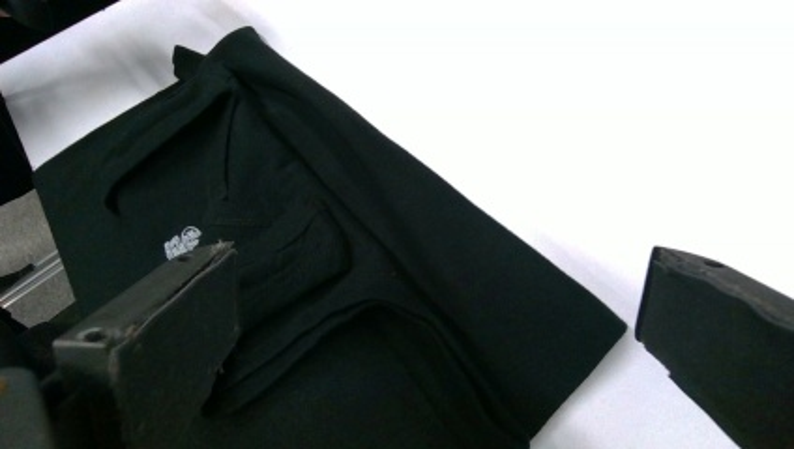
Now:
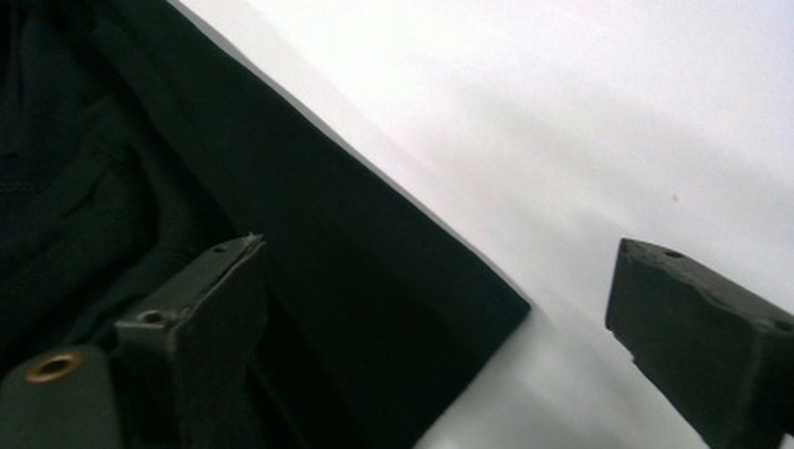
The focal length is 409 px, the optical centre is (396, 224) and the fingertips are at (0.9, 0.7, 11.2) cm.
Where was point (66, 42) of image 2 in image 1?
[262, 120]
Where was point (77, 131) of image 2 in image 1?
[278, 185]
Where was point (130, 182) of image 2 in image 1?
[332, 224]
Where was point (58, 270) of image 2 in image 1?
[291, 282]
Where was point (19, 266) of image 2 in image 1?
[265, 277]
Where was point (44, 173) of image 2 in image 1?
[259, 213]
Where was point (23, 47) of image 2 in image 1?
[236, 123]
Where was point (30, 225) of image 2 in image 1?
[267, 249]
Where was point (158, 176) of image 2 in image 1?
[348, 221]
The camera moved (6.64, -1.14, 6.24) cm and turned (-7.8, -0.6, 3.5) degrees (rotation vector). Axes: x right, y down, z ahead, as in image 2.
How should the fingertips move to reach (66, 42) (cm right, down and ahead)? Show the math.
In image 1: (262, 120)
Lens distortion: small
Without the rotation = (262, 120) rotated by (7.8, 0.6, -3.5) degrees = (253, 68)
Disparity in x = 253 - 66 = 187 px
Pixels from centre = 253 - 396 = -143 px
Depth = (focal length × move right - pixels from centre × move ahead) / disparity = (409 × 6.64 - (-143) × 6.24) / 187 = (2715.76 - (-892.32)) / 187 = 3608.08 / 187 = 19.3 cm
Right of the camera ≈ -15.8 cm
Down from the camera ≈ -8.7 cm
Offset = (right, down, depth) - fingertips = (-15.8, -8.7, 19.3) - (0.9, 0.7, 11.2) = (-16.7, -9.4, 8.1) cm
Between the fingers? no
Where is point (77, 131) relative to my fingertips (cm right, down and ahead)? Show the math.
In image 1: (278, 185)
Lens distortion: small
Without the rotation = (278, 185) rotated by (7.8, 0.6, -3.5) degrees = (276, 135)
Disparity in x = 276 - 77 = 199 px
Pixels from centre = 276 - 396 = -120 px
Depth = (focal length × move right - pixels from centre × move ahead) / disparity = (409 × 6.64 - (-120) × 6.24) / 199 = (2715.76 - (-748.8)) / 199 = 3464.56 / 199 = 17.4 cm
Right of the camera = (x - centre x) × depth / focal length = (77 - 396) × 17.4 / 409 = -13.6 cm
Down from the camera = (y - centre y) × depth / focal length = (131 - 224) × 17.4 / 409 = -4.0 cm
Offset = (right, down, depth) - fingertips = (-13.6, -4.0, 17.4) - (0.9, 0.7, 11.2) = (-14.5, -4.7, 6.2) cm
Between the fingers? no
